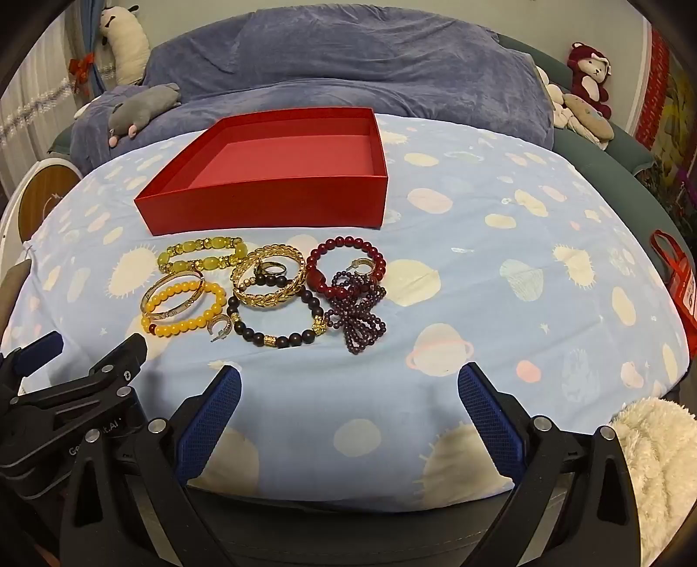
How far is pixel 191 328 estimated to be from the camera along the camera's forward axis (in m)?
0.164

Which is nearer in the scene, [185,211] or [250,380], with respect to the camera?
[250,380]

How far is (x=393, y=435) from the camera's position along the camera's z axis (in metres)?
0.127

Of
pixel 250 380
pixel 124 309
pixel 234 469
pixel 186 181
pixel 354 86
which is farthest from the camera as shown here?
pixel 354 86

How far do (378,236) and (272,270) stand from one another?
9.2 cm

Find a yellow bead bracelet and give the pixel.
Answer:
[177, 308]

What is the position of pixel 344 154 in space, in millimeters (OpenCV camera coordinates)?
(-7, -183, 323)

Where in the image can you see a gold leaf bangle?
(267, 279)

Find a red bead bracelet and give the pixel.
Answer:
(346, 261)

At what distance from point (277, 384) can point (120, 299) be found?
0.573ft

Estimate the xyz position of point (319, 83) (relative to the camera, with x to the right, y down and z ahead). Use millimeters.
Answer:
(-126, -876, 869)

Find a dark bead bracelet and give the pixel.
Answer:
[279, 335]

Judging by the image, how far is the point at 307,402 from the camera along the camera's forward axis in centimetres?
13.9

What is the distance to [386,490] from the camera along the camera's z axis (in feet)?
0.353

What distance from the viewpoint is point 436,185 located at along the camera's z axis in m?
0.281

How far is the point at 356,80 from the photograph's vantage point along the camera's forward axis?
0.964 metres

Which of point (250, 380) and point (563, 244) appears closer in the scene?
point (250, 380)

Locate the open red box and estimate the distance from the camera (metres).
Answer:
(269,209), 0.212 metres

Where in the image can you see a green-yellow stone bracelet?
(203,257)

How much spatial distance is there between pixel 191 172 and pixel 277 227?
0.607 ft

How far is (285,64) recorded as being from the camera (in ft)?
3.000

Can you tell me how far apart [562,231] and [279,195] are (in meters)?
0.316

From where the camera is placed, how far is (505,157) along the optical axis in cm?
37.0
